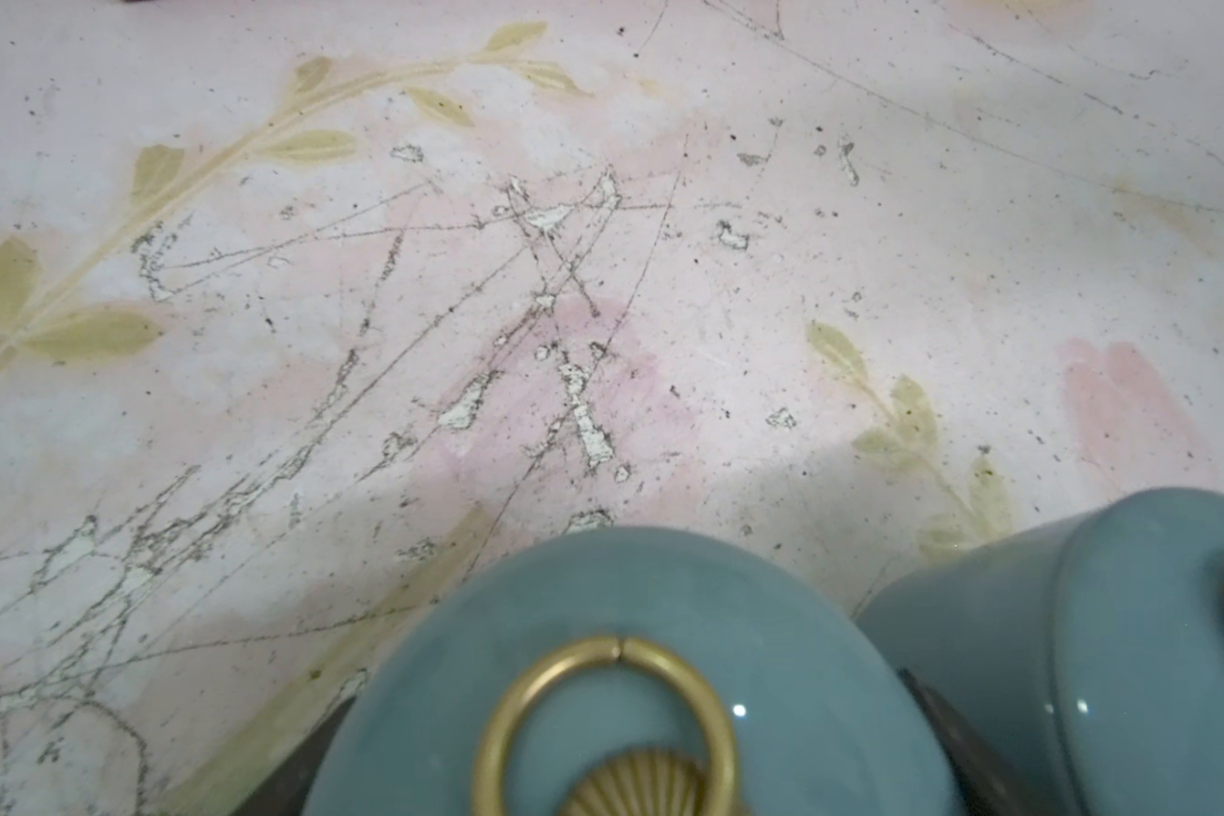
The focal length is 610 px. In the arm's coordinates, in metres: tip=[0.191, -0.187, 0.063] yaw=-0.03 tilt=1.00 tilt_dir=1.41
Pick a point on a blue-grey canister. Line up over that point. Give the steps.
Blue-grey canister: at (796, 700)
Where the gripper would land: (636, 727)
Offset right in the image ≈ 0.011 m
Offset up in the image ≈ 0.001 m
Image right, in the arm's axes = (cos(yaw), sin(yaw)) = (cos(-0.03), sin(-0.03)) = (1.000, -0.030)
Image up, in the arm's axes = (-sin(yaw), cos(yaw)) = (0.030, 1.000)
Move = offset right * image right + offset up * image up = 0.011 * (1.000, -0.030) + 0.001 * (0.030, 1.000) = (0.011, 0.001) m
New position = tip + move = (0.191, -0.187) + (0.011, 0.001) = (0.202, -0.186) m
Distance to move = sqrt(0.011^2 + 0.001^2) = 0.011 m
Already lined up (within 0.02 m)? 0.011 < 0.02, so yes
